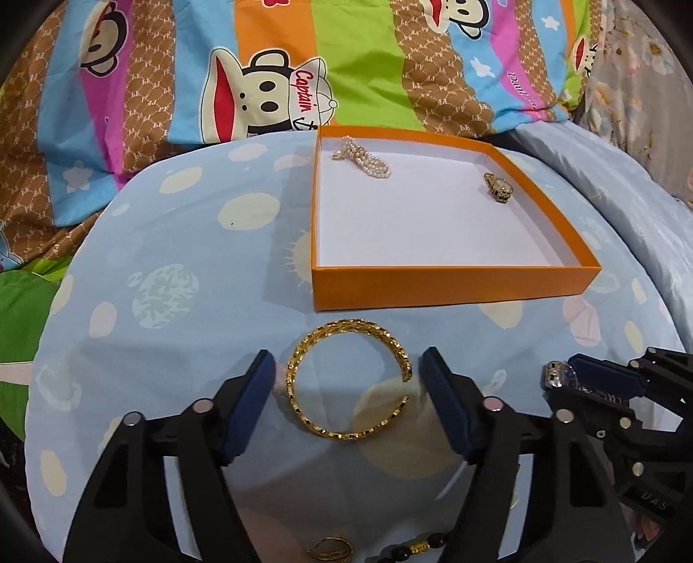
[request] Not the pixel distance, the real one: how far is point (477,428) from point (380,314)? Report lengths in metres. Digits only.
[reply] 0.082
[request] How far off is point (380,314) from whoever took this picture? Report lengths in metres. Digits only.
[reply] 0.139
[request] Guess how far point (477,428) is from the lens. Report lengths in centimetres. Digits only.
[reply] 6.5
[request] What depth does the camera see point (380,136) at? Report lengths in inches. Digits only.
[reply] 10.0
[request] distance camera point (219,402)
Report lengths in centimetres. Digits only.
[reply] 7.4
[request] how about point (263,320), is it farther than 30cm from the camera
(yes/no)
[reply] no
